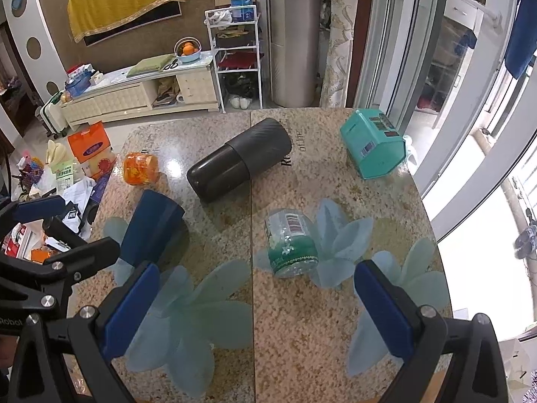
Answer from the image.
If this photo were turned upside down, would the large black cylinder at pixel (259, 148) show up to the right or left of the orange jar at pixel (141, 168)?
left

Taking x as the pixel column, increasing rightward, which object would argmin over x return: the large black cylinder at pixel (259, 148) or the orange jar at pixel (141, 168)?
the orange jar

